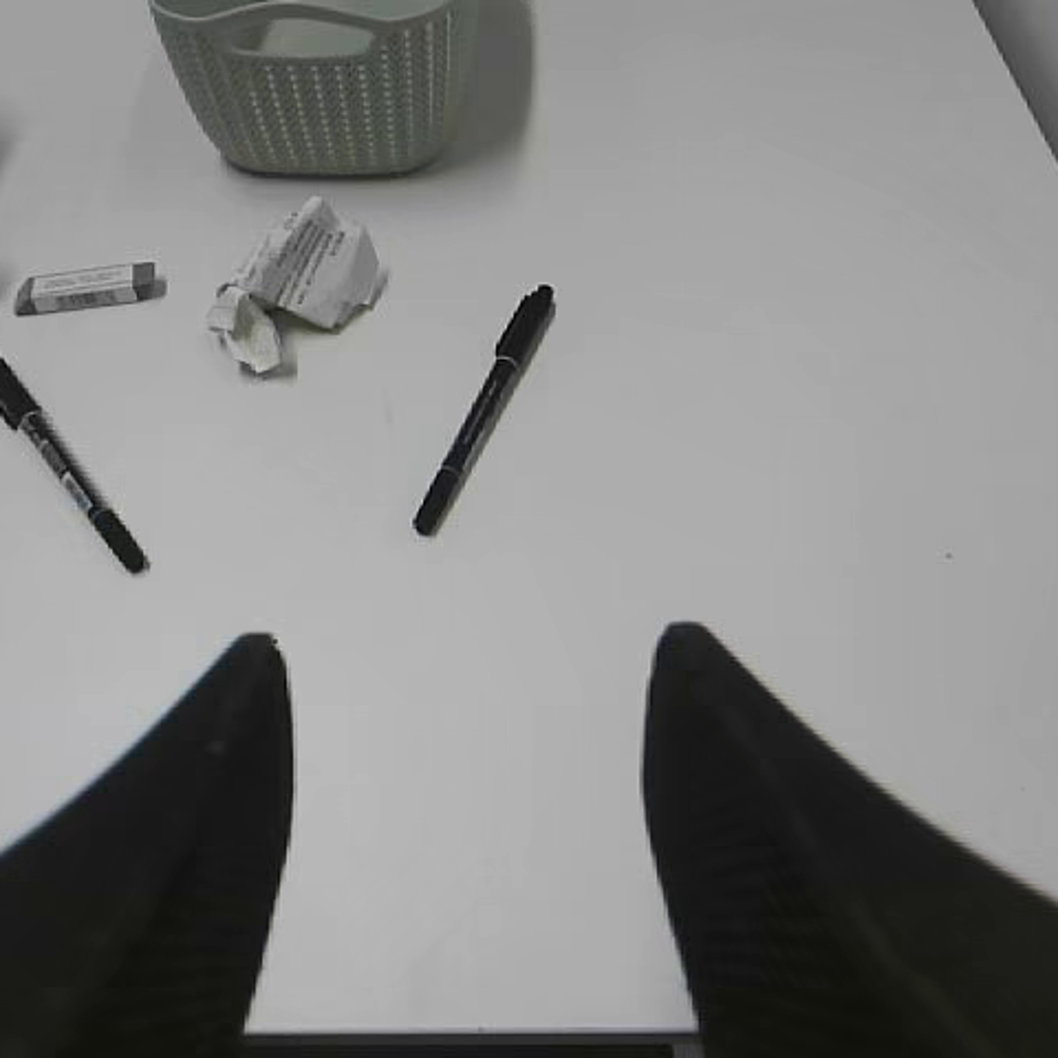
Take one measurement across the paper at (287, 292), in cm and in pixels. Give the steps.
Real size: about 8.0 cm
Edges: (221, 344), (365, 232)
Size in the image = sqrt((365 - 221)^2 + (344 - 232)^2) = 182 px
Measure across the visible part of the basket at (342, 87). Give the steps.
Real size: about 12.9 cm
Edges: (184, 88), (463, 88)
Size in the image = 463 - 184 = 279 px
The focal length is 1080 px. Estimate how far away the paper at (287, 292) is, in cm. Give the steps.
Depth = focal length * real size / size in the image = 1080 * 8.0 / 182 = 47.5 cm
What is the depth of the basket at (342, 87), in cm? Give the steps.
Depth = focal length * real size / size in the image = 1080 * 12.9 / 279 = 49.9 cm
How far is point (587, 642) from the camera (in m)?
0.377
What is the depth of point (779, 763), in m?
0.089
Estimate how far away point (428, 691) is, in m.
0.368
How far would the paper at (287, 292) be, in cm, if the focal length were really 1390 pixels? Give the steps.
Depth = focal length * real size / size in the image = 1390 * 8.0 / 182 = 61.1 cm
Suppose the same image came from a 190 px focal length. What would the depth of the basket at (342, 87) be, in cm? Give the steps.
Depth = focal length * real size / size in the image = 190 * 12.9 / 279 = 8.8 cm
